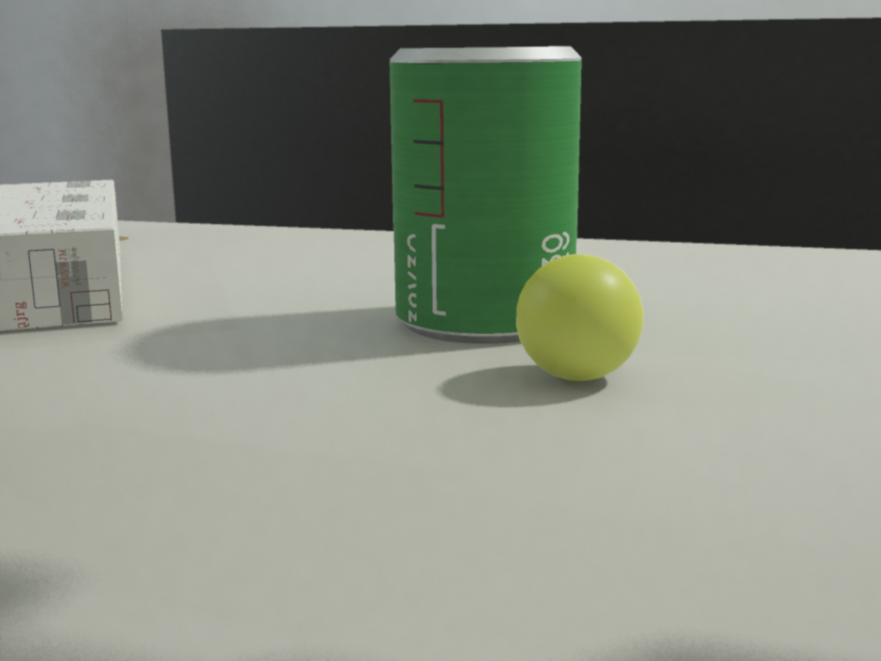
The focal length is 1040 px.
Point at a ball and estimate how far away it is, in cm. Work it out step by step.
Location: (579, 318)
Edge pixels: (516, 318), (643, 318)
Apparent span = 643 − 516 = 127 px
Physical span ≈ 4.1 cm
Distance = focal length × physical span / apparent span = 1040 × 4.1 / 127 = 33.6 cm
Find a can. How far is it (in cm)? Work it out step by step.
Location: (480, 182)
Edge pixels: (485, 47), (485, 342)
Apparent span = 342 − 47 = 295 px
Physical span ≈ 10.9 cm
Distance = focal length × physical span / apparent span = 1040 × 10.9 / 295 = 38.4 cm
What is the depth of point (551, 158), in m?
0.39
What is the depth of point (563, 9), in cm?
271.7
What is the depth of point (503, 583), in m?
0.22
